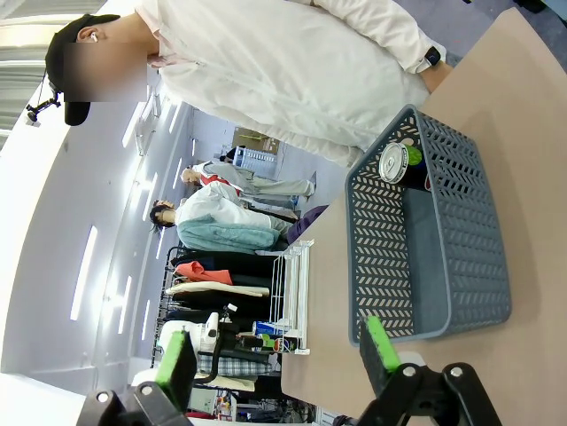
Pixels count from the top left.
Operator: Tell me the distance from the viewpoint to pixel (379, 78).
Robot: 578 mm.
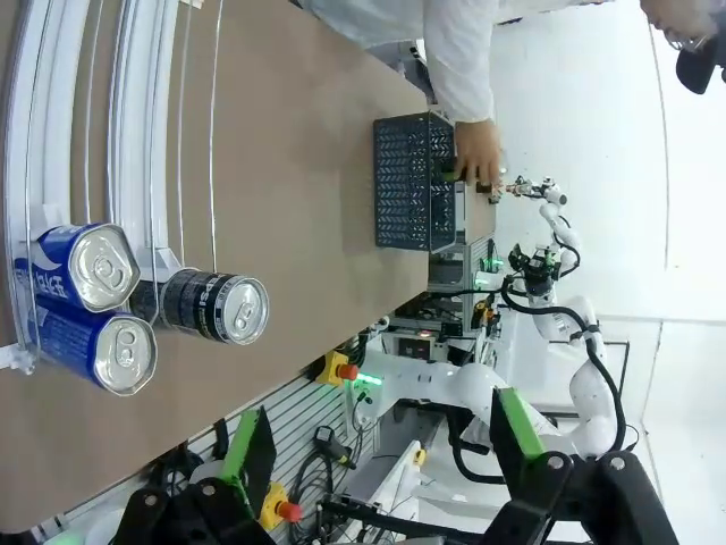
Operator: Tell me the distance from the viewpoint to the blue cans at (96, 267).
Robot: 200 mm.
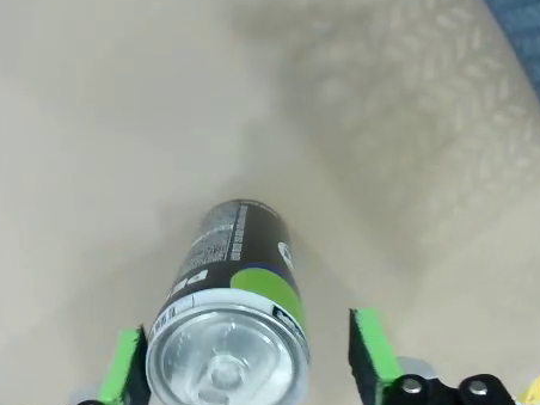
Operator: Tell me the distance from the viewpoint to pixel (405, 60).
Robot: 239 mm.
